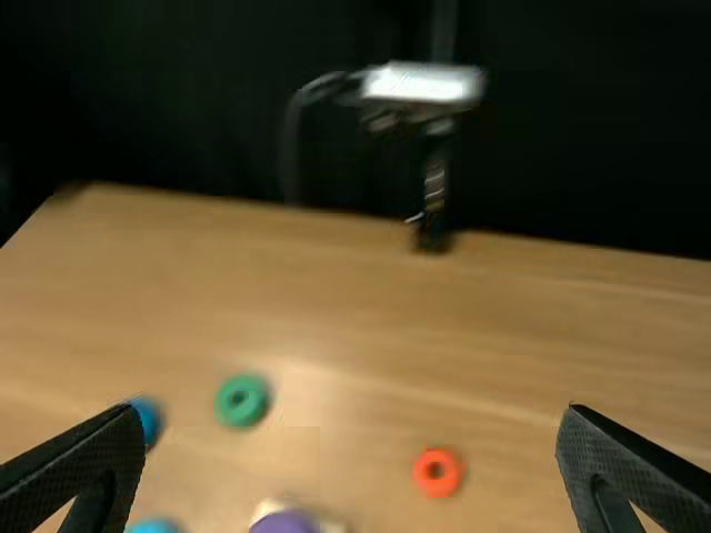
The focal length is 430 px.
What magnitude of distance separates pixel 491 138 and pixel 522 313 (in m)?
0.214

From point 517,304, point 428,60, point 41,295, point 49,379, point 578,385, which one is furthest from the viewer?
point 41,295

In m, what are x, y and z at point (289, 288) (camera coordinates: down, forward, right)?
(0.026, 0.573, -0.078)

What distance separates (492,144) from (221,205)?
1.357ft

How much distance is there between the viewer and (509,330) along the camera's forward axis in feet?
1.616

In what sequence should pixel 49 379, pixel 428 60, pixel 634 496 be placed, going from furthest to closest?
pixel 49 379 > pixel 428 60 > pixel 634 496

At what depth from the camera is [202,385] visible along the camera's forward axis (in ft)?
1.671

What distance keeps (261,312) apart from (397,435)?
23.0 cm

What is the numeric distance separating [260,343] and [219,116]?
315 mm

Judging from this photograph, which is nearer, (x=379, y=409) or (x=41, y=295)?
(x=379, y=409)

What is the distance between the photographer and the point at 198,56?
20.91 inches

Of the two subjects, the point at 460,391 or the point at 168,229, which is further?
the point at 168,229

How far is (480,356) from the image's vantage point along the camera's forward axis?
0.480m

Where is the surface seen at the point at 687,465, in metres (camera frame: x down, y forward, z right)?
(0.030, 0.064, 0.051)

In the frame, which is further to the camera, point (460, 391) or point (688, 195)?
point (688, 195)

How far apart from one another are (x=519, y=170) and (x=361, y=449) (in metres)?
0.381

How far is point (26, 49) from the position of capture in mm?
607

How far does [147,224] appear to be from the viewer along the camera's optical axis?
687mm

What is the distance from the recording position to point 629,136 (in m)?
0.472

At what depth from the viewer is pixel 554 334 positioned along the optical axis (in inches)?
18.94

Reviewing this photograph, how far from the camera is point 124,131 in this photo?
668 millimetres

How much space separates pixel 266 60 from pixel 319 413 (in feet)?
1.357

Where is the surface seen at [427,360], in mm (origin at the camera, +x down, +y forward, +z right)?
(104, 487, 89)
